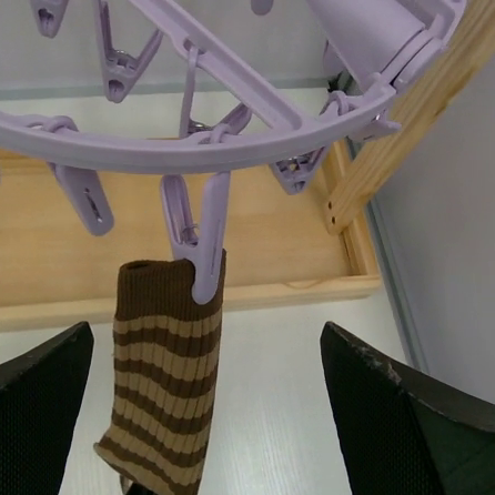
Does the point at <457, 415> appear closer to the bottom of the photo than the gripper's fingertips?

yes

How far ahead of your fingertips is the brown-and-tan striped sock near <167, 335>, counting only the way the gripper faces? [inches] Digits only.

1.3

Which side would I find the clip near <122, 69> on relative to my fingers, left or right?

left

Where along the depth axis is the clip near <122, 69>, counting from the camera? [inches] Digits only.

9.9

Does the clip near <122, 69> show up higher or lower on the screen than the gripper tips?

higher

